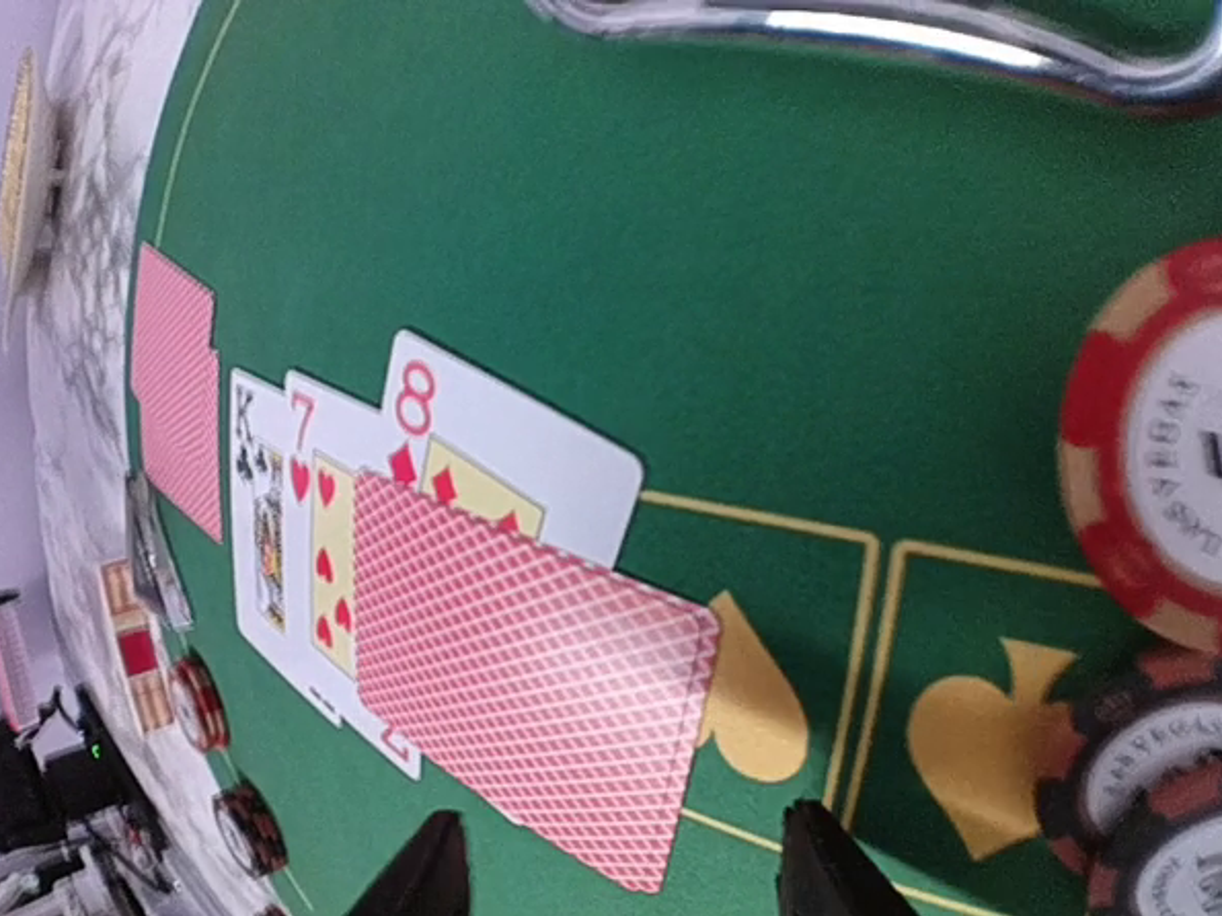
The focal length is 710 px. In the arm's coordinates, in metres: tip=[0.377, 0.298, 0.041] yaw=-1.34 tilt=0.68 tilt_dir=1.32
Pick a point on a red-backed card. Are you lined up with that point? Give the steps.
Red-backed card: at (545, 676)
Spot straight below the gripper: (699, 782)
Gap right in the picture ~ -0.032 m
Gap up in the picture ~ 0.012 m
Picture right, in the arm's axes = (cos(yaw), sin(yaw)) = (cos(-1.34), sin(-1.34)) = (0.229, -0.973)
Picture up, in the arm's axes = (-sin(yaw), cos(yaw)) = (0.973, 0.229)
Move = gap right * picture right + gap up * picture up = -0.032 * (0.229, -0.973) + 0.012 * (0.973, 0.229) = (0.004, 0.034) m
Target = tip + move = (0.377, 0.298) + (0.004, 0.034) = (0.381, 0.332) m
Length of the move = sqrt(0.004**2 + 0.034**2) = 0.034 m
Lined up (within 0.02 m)? 0.034 >= 0.02, so no
